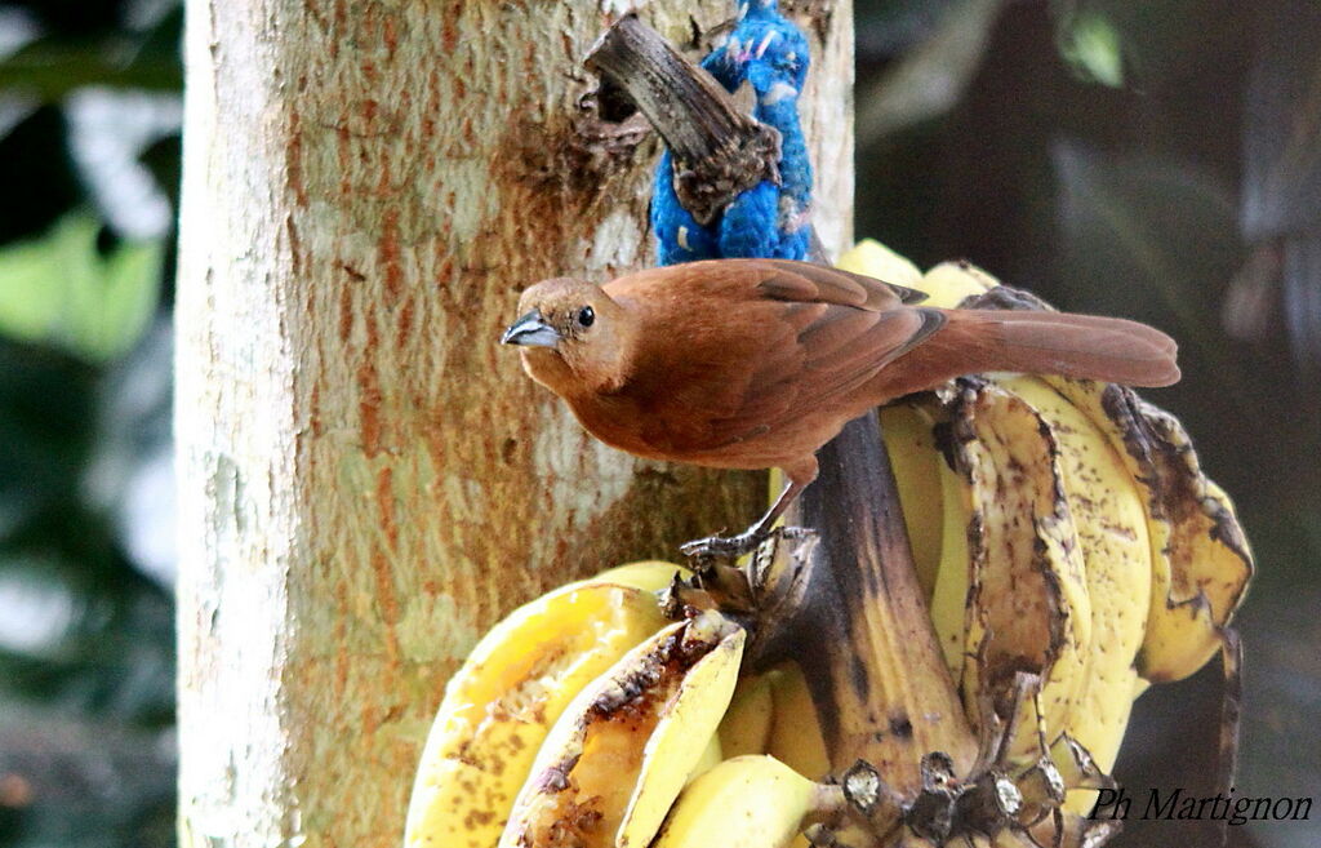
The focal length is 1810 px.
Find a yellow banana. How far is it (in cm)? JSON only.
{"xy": [1175, 531], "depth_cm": 50.1}
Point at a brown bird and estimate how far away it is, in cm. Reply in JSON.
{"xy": [781, 359], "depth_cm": 46.0}
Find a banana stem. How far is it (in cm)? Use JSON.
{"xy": [872, 624], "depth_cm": 47.2}
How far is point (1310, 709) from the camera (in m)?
0.557
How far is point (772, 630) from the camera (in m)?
0.461
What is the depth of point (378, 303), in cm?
48.3
